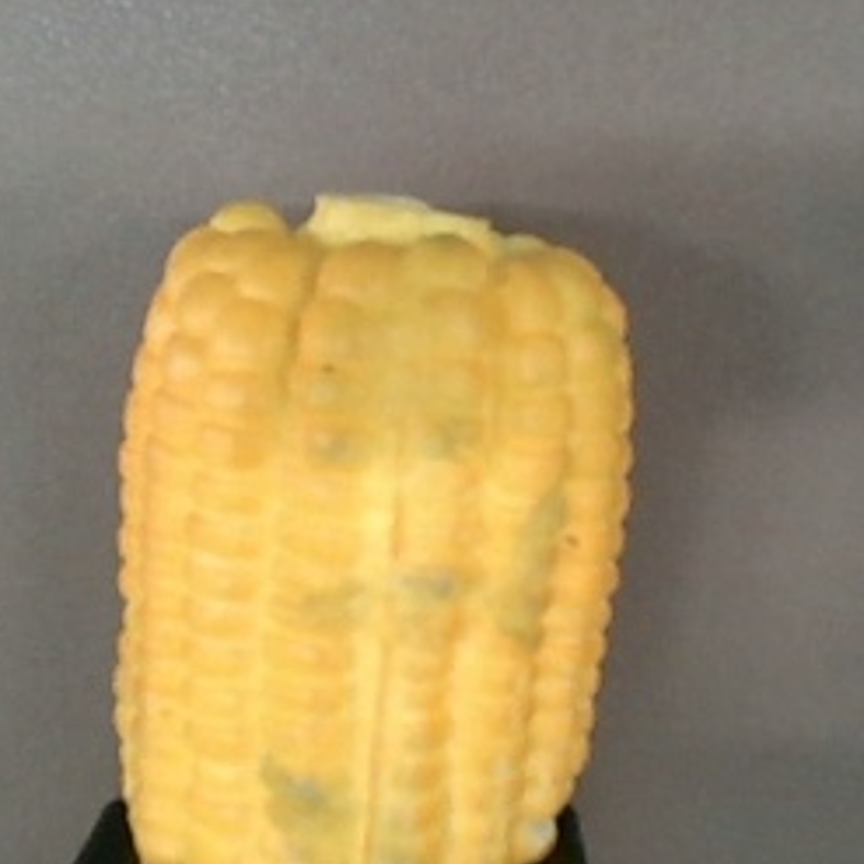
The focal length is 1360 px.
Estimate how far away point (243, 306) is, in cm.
12.4
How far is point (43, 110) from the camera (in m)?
0.16
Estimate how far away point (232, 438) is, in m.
0.12
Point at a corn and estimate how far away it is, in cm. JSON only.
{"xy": [376, 421], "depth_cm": 11.9}
